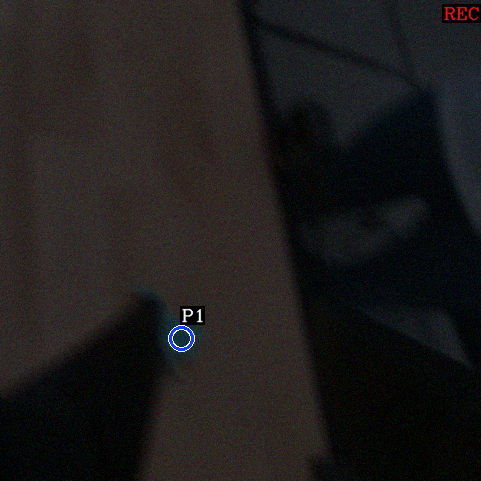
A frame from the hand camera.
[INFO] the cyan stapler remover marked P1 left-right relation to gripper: left
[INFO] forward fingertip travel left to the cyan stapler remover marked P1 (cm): 12.4
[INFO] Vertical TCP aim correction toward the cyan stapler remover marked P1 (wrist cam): down
